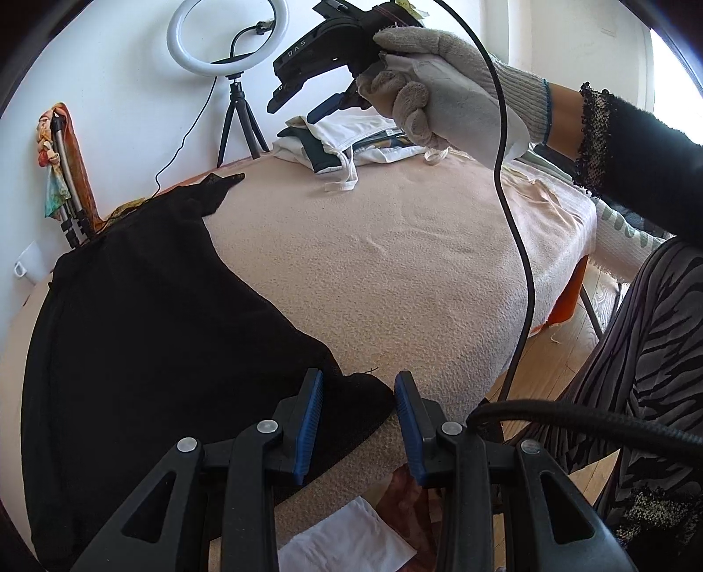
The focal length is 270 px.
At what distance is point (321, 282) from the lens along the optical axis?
193mm

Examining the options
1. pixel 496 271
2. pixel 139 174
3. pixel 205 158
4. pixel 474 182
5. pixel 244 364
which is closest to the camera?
pixel 244 364

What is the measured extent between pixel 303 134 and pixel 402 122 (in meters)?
0.26

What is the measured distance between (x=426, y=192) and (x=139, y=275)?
0.34 meters

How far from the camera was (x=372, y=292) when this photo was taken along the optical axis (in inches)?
7.22

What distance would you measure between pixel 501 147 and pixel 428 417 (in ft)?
0.54

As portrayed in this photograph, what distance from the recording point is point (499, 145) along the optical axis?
135 millimetres

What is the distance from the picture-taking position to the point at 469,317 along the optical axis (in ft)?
0.54

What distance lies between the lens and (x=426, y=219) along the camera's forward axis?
0.834ft

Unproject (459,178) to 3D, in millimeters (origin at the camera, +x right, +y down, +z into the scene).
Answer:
(152, -182, 337)

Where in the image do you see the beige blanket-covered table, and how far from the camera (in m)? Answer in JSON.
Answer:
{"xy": [395, 247], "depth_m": 0.221}

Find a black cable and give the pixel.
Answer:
(513, 229)

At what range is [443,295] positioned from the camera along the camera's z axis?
0.18 meters

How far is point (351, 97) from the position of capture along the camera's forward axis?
232 millimetres

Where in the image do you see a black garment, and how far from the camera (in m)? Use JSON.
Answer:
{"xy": [145, 309], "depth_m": 0.177}

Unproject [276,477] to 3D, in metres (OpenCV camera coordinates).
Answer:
(-0.022, 0.048, 0.062)

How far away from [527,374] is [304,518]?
644mm

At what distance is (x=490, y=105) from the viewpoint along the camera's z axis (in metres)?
0.12

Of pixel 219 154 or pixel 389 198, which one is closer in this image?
pixel 389 198

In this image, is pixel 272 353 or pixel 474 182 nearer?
pixel 272 353
